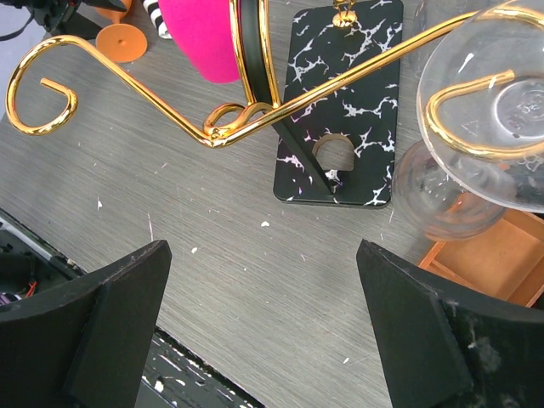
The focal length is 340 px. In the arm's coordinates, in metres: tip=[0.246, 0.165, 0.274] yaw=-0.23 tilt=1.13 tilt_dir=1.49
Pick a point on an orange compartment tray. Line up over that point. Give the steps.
Orange compartment tray: at (499, 263)
Where the gripper would land: (335, 272)
Offset right in the image ≈ 0.167 m
Offset up in the image ≈ 0.007 m
Image right, in the arm's axes = (cos(yaw), sin(yaw)) = (cos(-0.23), sin(-0.23)) = (0.974, -0.228)
Image up, in the arm's axes = (-sin(yaw), cos(yaw)) = (0.228, 0.974)
Move = offset right × image right + offset up × image up = 0.167 × (0.974, -0.228) + 0.007 × (0.228, 0.974) = (0.164, -0.031) m
Target = tip + move = (0.246, 0.165) + (0.164, -0.031) = (0.410, 0.134) m
Distance to move = √(0.164² + (-0.031)²) = 0.167 m
Lined up before the move (within 0.02 m)? 0.167 ≥ 0.02, so no
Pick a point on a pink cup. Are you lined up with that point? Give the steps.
Pink cup: at (197, 23)
Where the gripper would land: (335, 272)
Offset right in the image ≈ -0.074 m
Offset up in the image ≈ 0.189 m
Image right, in the arm's axes = (cos(yaw), sin(yaw)) = (cos(-0.23), sin(-0.23)) = (0.974, -0.228)
Image up, in the arm's axes = (-sin(yaw), cos(yaw)) = (0.228, 0.974)
Move = offset right × image right + offset up × image up = -0.074 × (0.974, -0.228) + 0.189 × (0.228, 0.974) = (-0.029, 0.201) m
Target = tip + move = (0.246, 0.165) + (-0.029, 0.201) = (0.217, 0.366) m
Distance to move = √((-0.029)² + 0.201²) = 0.203 m
Lined up (within 0.02 m)? 0.203 ≥ 0.02, so no
